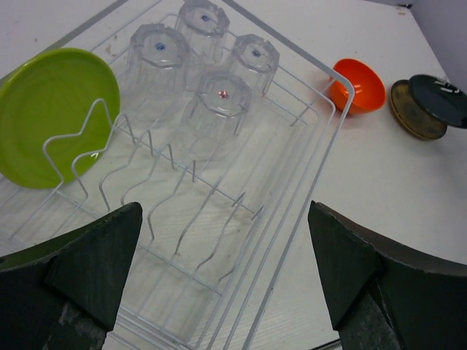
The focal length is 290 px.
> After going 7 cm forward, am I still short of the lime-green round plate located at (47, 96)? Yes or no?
yes
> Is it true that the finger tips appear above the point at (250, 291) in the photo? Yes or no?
yes
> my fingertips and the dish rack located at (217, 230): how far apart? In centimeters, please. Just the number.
23.2
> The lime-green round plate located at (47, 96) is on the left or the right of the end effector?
left
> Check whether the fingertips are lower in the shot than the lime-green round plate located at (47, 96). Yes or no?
yes
